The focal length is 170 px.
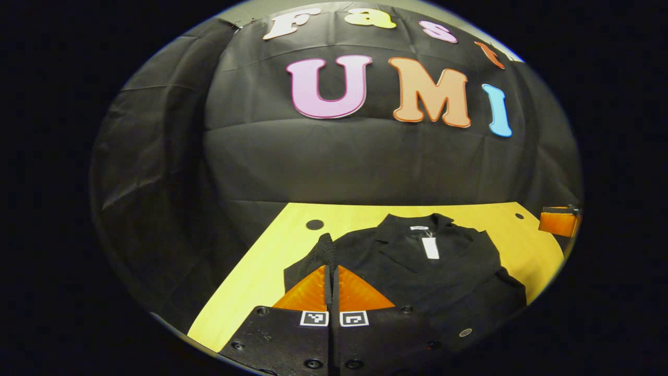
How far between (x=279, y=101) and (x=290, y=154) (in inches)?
9.12

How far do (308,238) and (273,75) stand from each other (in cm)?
65.2

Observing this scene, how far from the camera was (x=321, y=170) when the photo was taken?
0.565m

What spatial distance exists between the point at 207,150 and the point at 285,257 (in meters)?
0.641

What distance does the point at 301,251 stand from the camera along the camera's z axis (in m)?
0.339

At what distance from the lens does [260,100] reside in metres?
0.488

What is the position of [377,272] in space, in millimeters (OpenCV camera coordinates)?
(82, 176, 268)

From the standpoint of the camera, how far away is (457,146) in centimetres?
45.8

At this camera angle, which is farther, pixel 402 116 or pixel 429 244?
pixel 402 116

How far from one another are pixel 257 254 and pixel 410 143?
57.5 centimetres

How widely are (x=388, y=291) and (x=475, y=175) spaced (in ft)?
2.034

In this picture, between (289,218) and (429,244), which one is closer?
(429,244)

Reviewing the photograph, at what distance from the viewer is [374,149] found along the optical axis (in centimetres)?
51.7

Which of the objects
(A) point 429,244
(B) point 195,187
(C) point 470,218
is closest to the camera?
(A) point 429,244

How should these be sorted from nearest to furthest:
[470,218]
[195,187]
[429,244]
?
[429,244] → [470,218] → [195,187]

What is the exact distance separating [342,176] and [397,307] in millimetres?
519

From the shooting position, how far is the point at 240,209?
0.656 metres

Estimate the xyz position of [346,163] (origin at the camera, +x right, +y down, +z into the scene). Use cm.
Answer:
(4.1, -10.2, 54.7)

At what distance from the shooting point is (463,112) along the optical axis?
1.283ft

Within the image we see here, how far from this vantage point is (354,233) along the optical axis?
15.37 inches

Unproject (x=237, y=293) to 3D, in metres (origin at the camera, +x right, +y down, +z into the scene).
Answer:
(-0.174, 0.211, 0.201)

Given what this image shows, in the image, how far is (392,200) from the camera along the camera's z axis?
58.2cm
